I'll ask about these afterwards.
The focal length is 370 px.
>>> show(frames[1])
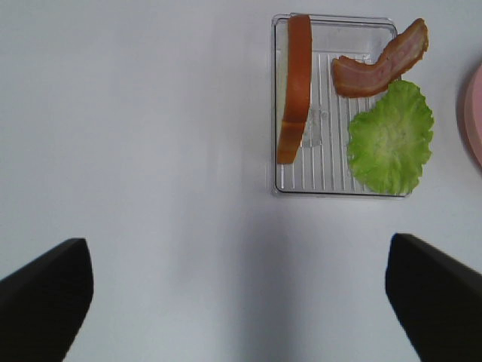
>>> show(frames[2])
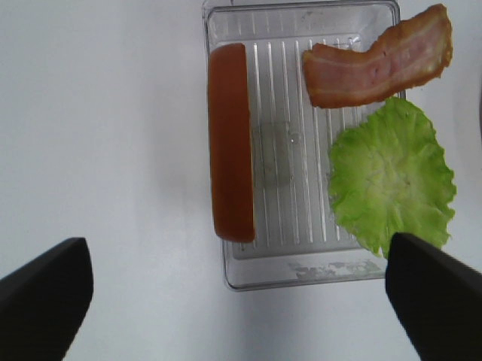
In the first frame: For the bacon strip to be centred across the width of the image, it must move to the left.
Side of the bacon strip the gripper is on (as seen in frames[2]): left
